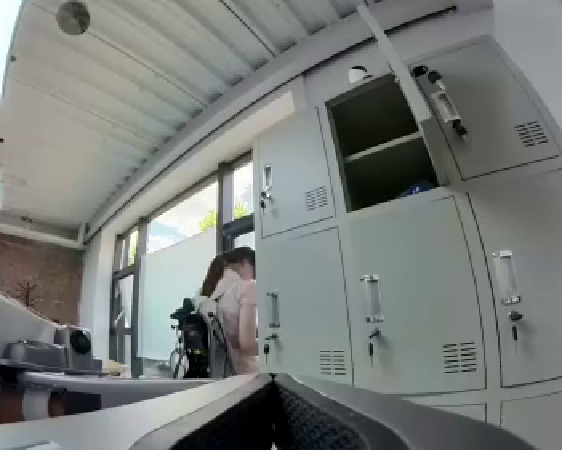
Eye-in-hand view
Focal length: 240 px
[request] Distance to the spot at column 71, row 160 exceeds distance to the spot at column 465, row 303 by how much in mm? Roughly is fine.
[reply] Around 1586 millimeters, I think.
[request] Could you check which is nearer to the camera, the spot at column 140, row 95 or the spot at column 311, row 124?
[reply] the spot at column 311, row 124
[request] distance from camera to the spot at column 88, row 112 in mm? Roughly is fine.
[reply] That's 1564 millimeters.
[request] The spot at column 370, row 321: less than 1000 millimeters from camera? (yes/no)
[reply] Yes.
